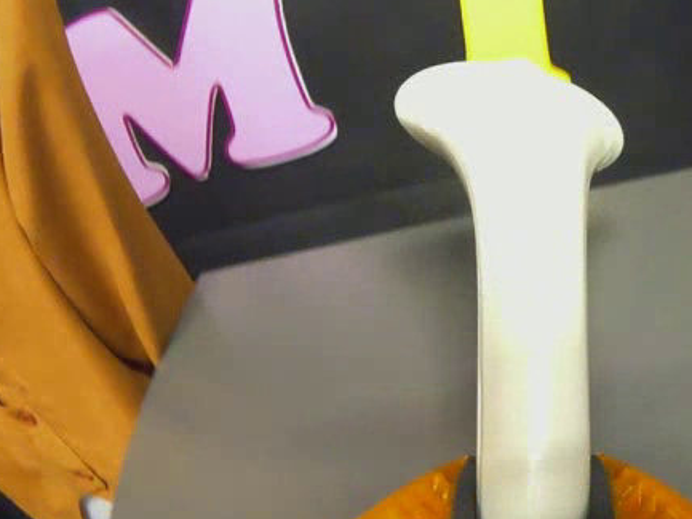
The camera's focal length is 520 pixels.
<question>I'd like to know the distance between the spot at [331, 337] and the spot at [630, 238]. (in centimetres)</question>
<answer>about 18.7 cm</answer>
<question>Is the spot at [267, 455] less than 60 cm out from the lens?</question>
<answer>yep</answer>
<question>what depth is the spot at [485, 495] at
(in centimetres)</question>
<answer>about 11.3 cm</answer>
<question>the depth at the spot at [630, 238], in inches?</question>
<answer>about 10.8 in</answer>
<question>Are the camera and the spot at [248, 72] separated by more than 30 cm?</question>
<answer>yep</answer>
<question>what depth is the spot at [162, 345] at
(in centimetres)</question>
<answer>about 36.7 cm</answer>
